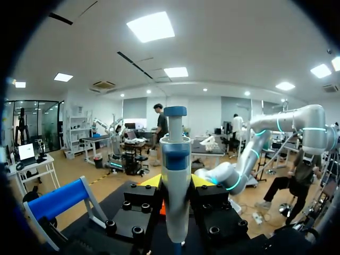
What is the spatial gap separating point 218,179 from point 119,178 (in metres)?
2.344

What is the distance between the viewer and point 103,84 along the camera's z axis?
3.228 meters

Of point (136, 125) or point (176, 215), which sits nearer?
point (176, 215)

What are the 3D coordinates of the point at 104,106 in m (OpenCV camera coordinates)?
(-3.504, -1.290, 4.732)

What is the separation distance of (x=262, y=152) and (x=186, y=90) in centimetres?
366.6

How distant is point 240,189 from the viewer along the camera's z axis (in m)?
0.419

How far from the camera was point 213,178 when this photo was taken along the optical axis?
44.2 cm

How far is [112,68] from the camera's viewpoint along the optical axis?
7.349 feet

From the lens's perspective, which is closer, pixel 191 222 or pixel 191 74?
pixel 191 222

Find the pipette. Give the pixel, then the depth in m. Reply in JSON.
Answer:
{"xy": [175, 170], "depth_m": 0.084}

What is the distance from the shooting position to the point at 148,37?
1.272m

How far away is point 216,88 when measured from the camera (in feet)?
12.431

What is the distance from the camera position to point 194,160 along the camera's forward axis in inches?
104.08

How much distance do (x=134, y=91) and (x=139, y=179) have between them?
11.574ft

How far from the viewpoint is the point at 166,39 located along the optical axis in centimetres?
145.7

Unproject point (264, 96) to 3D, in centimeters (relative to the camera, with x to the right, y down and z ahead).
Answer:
(406.3, -164.7, 378.1)

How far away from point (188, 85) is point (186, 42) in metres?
2.235

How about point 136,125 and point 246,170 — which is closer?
point 246,170
